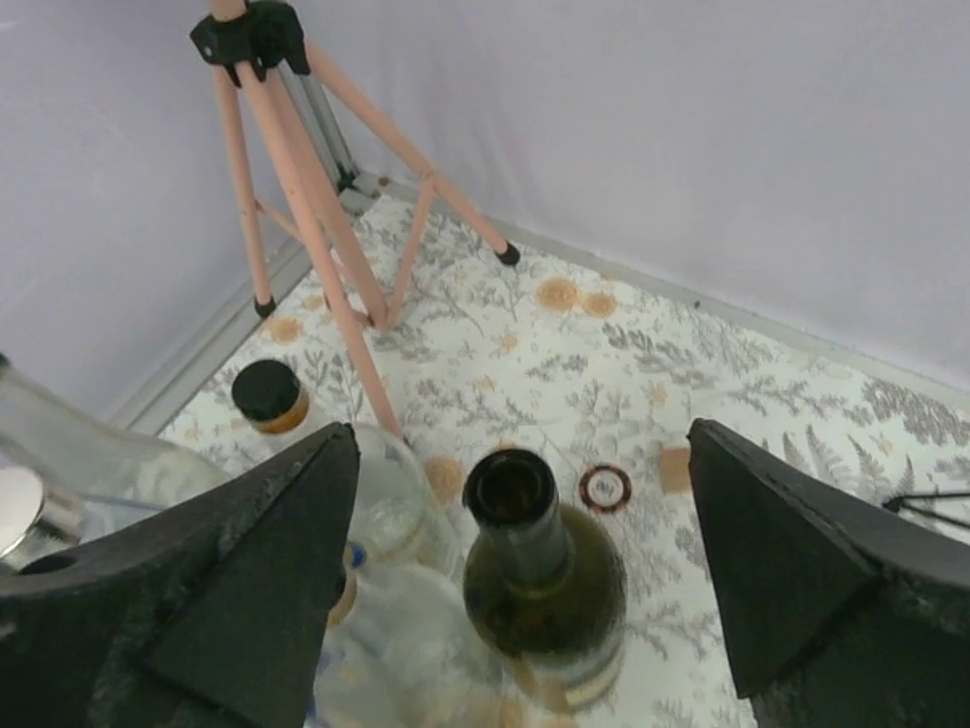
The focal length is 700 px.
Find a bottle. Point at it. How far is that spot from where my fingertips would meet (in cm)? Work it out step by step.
Where the fingertips would meet: pixel (521, 436), depth ≈ 14.9 cm
Bottle: pixel (545, 582), depth ≈ 26.6 cm
Forward = object depth - fingertip depth = 26.6 - 14.9 = 11.7 cm
Right of the fingertips ≈ 0.8 cm
Down from the fingertips ≈ 7.1 cm
Distance = √(forward² + right² + down²) = √(11.7² + 0.8² + 7.1²) = 13.7 cm
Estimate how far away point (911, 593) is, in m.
0.06
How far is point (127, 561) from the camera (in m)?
0.07
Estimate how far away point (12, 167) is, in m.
0.51
